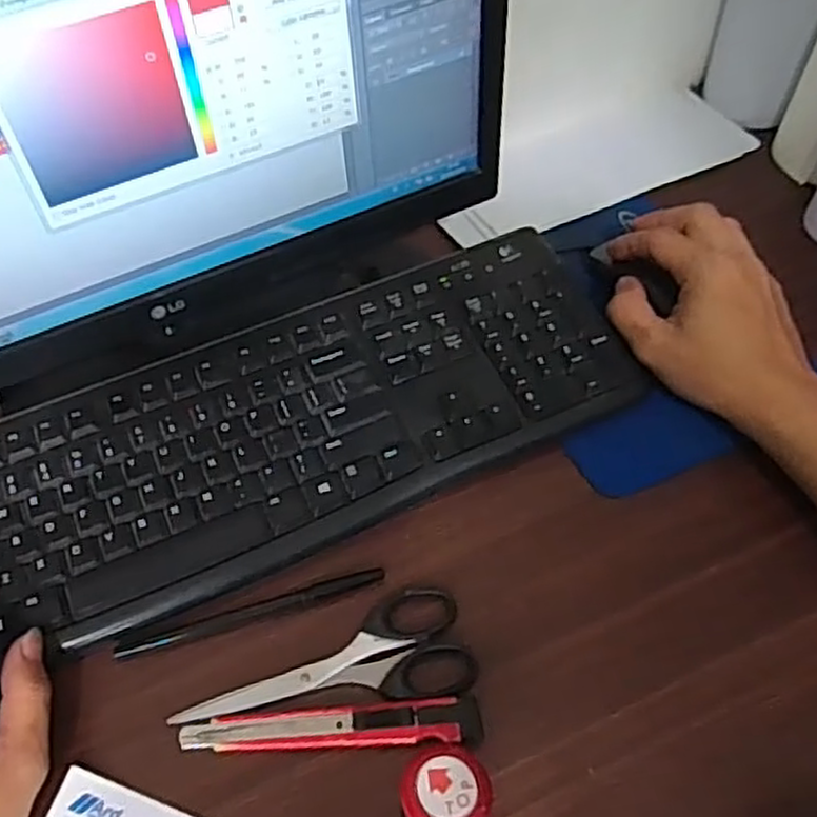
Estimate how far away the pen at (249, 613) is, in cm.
41.8
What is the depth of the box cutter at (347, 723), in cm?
37.5
